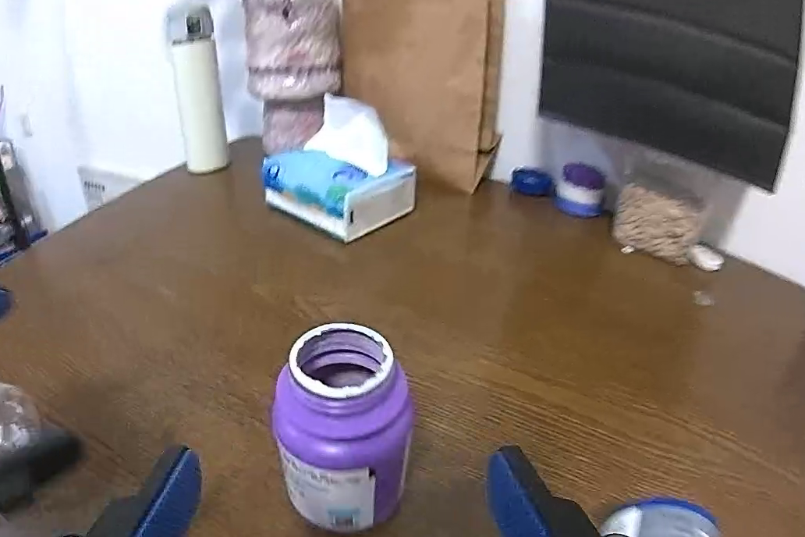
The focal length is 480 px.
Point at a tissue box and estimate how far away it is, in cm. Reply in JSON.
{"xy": [327, 192], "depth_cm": 43.6}
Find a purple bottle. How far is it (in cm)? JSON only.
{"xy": [344, 414], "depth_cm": 18.0}
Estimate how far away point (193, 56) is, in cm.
52.5
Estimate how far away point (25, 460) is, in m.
0.120
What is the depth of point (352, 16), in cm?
52.4
